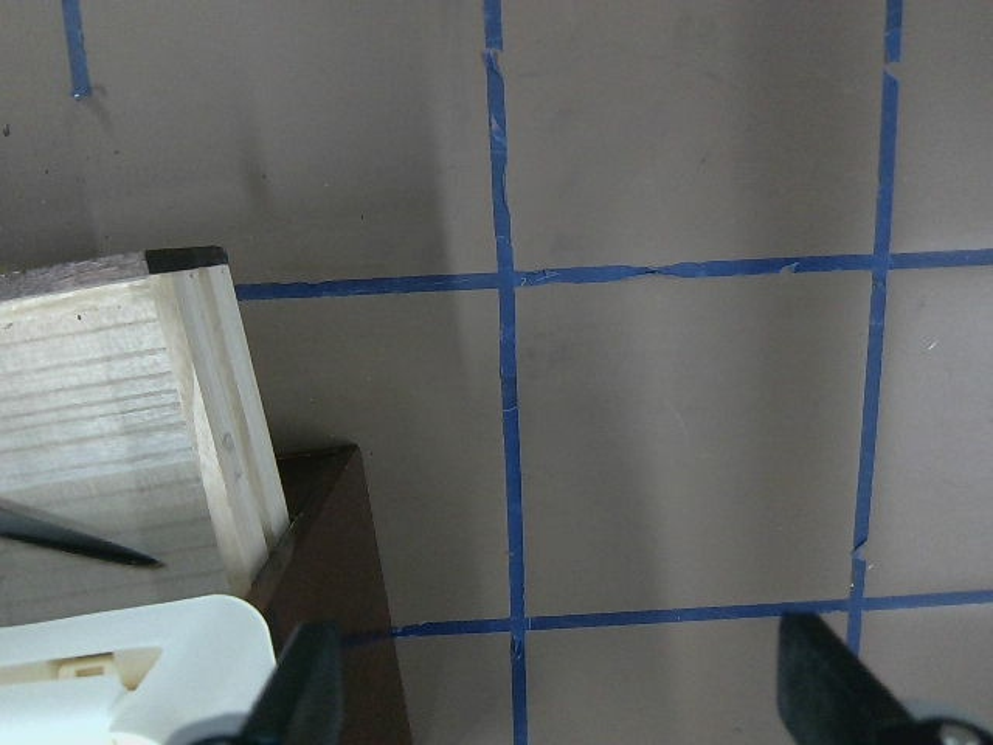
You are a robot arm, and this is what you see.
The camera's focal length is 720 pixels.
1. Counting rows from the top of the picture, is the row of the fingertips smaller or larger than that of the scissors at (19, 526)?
Larger.
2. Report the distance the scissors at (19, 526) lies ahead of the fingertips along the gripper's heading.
18.4 cm.
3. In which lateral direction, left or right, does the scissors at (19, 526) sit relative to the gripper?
Left.
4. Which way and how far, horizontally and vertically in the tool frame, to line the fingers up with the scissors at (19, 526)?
Left: 24.5 cm / down: 3.8 cm.
